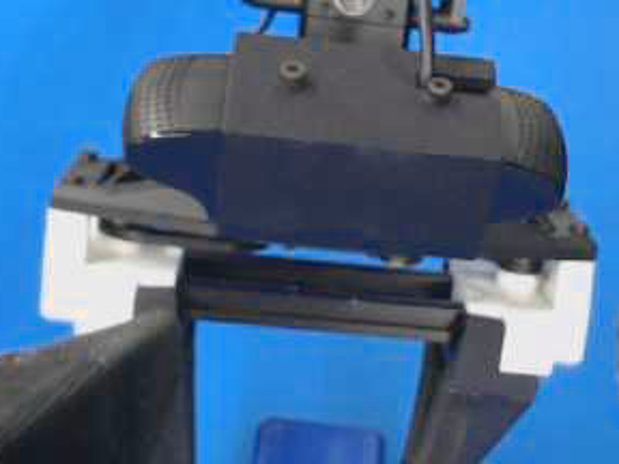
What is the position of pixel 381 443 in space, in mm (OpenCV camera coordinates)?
(21, 63, 416)

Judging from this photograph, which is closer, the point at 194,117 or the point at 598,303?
the point at 194,117

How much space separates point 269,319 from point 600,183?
0.286 meters

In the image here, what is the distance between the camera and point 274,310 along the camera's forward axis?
0.337 meters

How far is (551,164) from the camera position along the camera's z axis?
0.298 m

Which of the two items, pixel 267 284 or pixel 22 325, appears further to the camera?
pixel 22 325

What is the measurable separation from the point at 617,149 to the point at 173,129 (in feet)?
1.180

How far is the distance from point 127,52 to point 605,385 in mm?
254

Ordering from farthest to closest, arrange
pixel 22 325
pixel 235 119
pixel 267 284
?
1. pixel 22 325
2. pixel 267 284
3. pixel 235 119

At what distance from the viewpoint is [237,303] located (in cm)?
33.7

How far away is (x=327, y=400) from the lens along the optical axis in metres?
0.484

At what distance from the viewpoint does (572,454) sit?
1.576ft

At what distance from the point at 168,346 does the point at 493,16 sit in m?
0.538

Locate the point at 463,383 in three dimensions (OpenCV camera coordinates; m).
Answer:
(0.038, 0.037, 0.340)

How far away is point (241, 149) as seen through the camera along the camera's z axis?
285mm

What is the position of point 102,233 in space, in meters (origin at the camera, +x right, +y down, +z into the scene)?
(-0.049, 0.000, 0.333)

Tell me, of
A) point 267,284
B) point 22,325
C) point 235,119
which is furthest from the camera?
point 22,325

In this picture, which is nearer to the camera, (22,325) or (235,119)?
(235,119)

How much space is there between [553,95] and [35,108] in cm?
22.7

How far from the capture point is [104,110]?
0.582m

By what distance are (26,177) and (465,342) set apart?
262 mm

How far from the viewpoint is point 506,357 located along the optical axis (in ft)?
1.102

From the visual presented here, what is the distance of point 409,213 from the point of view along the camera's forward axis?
0.961 ft
